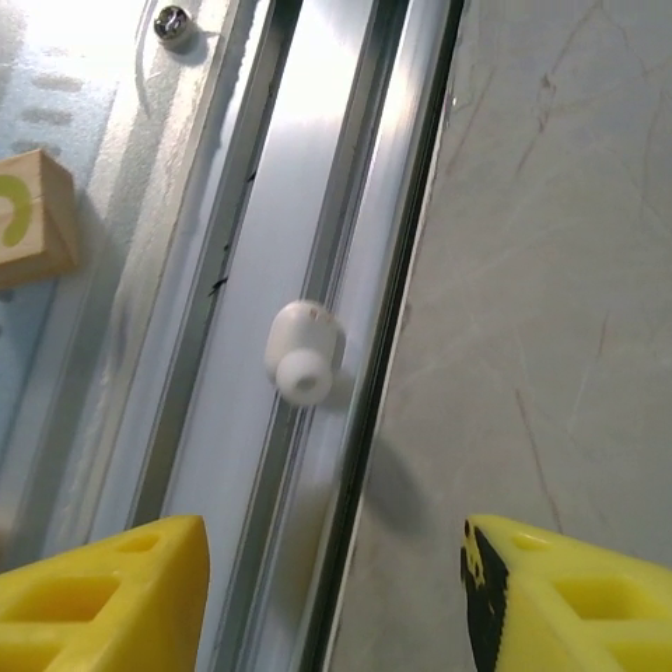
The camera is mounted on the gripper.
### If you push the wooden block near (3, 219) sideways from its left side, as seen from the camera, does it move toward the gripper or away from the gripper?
toward the gripper

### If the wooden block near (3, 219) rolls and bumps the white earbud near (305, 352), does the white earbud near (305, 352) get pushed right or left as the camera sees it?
right

